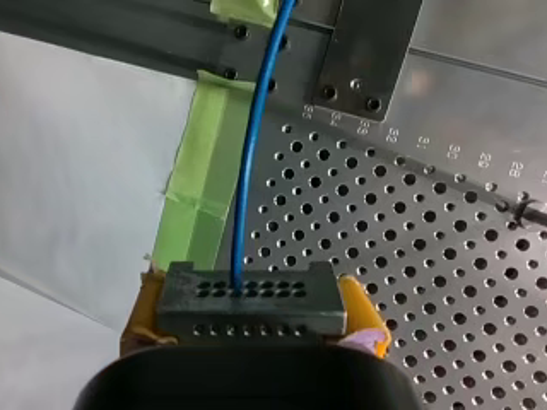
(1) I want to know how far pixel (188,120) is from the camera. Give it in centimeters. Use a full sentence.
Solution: The distance from the camera to pixel (188,120) is 38.1 cm.
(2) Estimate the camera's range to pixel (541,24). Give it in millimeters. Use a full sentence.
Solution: The range from the camera to pixel (541,24) is 334 mm.
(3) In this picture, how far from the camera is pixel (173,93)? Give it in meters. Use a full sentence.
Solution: The distance from the camera to pixel (173,93) is 0.382 m.
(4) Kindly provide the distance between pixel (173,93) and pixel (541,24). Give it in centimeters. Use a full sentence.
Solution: The direct distance between pixel (173,93) and pixel (541,24) works out to 24.6 cm.
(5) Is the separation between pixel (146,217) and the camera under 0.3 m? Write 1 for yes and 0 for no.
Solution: 0
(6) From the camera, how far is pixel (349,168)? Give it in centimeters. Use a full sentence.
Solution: Pixel (349,168) has a depth from the camera of 36.3 cm.
